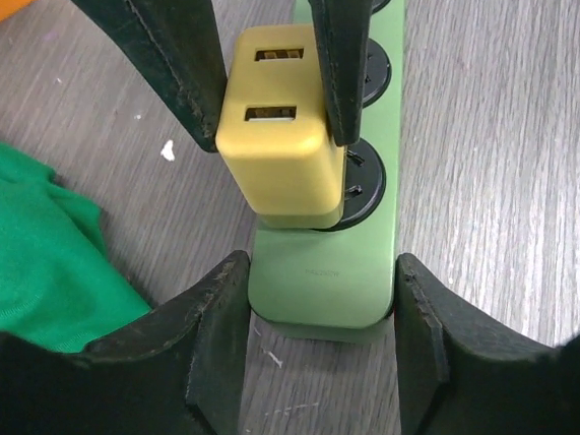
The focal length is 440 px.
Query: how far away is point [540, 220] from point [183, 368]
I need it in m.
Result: 0.144 meters
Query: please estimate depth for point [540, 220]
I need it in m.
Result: 0.160 meters
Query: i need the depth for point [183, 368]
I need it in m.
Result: 0.077 meters
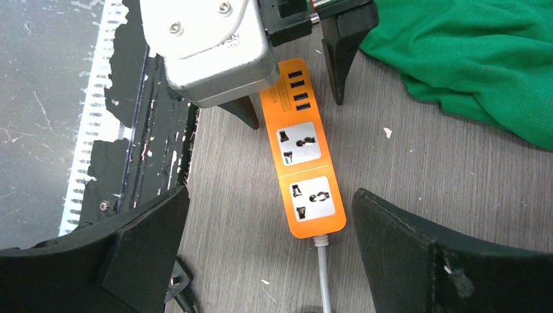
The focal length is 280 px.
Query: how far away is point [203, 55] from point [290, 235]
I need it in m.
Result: 0.206 meters
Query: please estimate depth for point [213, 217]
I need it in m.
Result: 0.283 meters
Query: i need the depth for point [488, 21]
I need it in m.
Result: 0.230 meters
